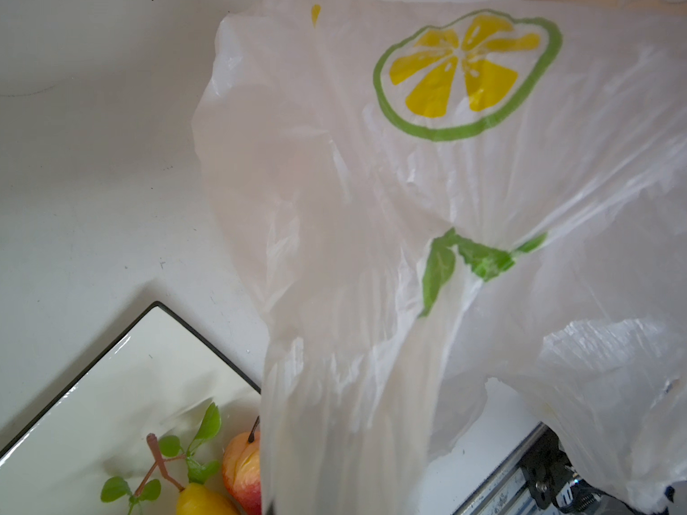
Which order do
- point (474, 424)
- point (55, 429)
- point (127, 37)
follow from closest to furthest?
point (55, 429) < point (127, 37) < point (474, 424)

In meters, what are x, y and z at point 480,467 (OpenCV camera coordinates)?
(0.176, 0.256, 0.406)

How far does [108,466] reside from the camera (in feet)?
0.75

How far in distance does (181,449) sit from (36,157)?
0.26 meters

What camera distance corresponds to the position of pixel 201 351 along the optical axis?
0.854 ft

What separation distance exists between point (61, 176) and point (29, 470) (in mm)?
214

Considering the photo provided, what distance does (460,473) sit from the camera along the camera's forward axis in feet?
1.28

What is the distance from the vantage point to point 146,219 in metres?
0.26

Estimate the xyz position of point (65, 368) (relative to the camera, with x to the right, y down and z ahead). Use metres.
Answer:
(-0.226, 0.084, 0.227)

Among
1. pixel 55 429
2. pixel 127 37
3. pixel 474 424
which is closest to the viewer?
pixel 55 429

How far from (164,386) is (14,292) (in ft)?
0.44

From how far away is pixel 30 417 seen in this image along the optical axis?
0.707ft

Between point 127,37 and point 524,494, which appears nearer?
point 127,37

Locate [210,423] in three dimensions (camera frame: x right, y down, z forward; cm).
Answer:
(-11.0, 12.7, 23.8)

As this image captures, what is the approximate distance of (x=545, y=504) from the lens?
0.43 m

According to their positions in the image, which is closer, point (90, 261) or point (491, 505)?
point (90, 261)

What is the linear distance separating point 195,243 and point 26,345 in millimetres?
145

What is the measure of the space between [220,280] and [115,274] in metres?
0.09

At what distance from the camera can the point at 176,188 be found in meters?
0.27

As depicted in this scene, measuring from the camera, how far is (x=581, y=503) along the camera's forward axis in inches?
18.73

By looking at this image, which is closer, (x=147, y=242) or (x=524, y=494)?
(x=147, y=242)

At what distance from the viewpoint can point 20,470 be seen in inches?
8.01

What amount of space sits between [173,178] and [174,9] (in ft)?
0.54
